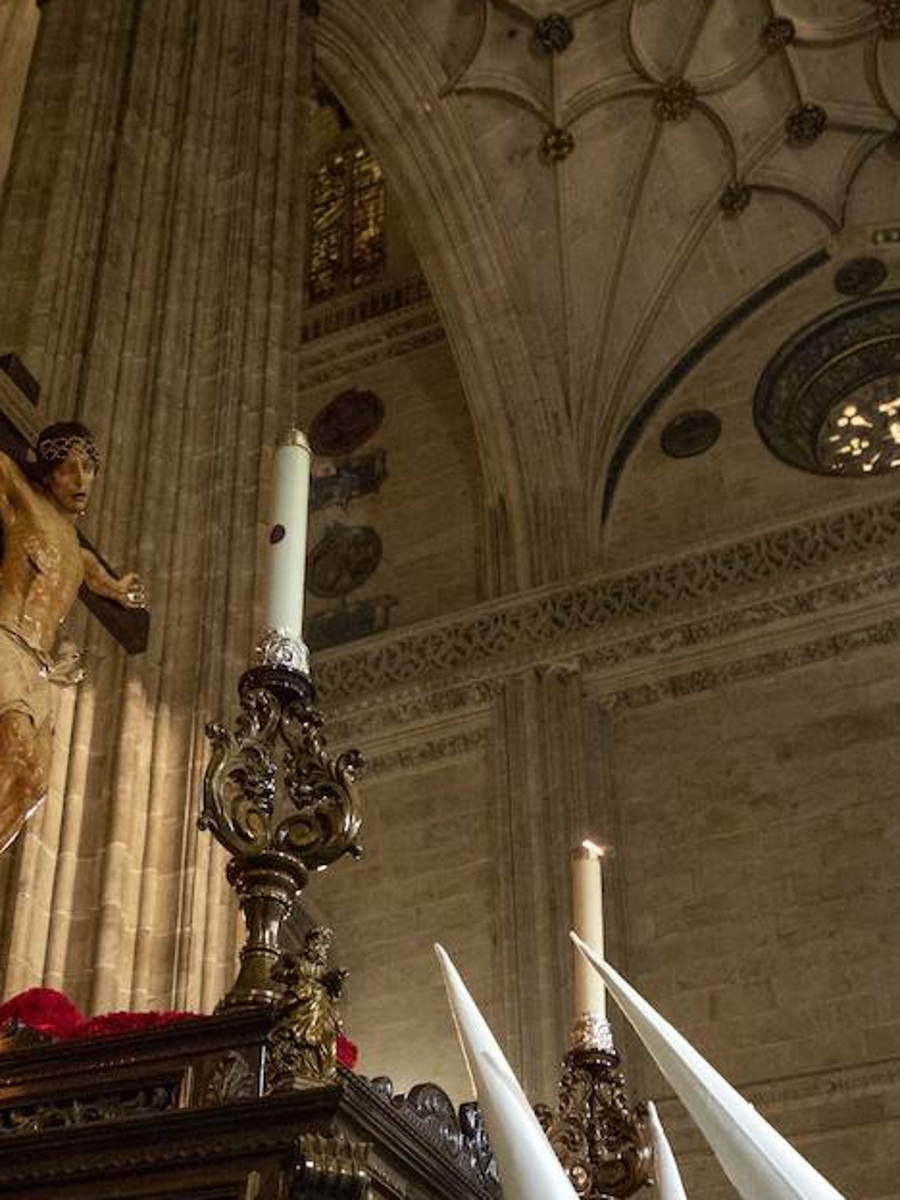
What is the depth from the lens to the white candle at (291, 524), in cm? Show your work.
Opposite edges: (294, 429), (283, 638)
True size across the view ≈ 33.4 cm
Size in pixels = √((294 - 283)² + (638 - 429)²) = 209 px
Focal length ≈ 1650 px
Depth = focal length × true size / size in pixels = 1650 × 33.4 / 209 = 263.7 cm
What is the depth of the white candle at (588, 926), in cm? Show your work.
Opposite edges: (587, 837), (590, 1038)
True size across the view ≈ 42.3 cm
Size in pixels = √((590 - 587)² + (1038 - 837)²) = 201 px
Depth = focal length × true size / size in pixels = 1650 × 42.3 / 201 = 347.2 cm
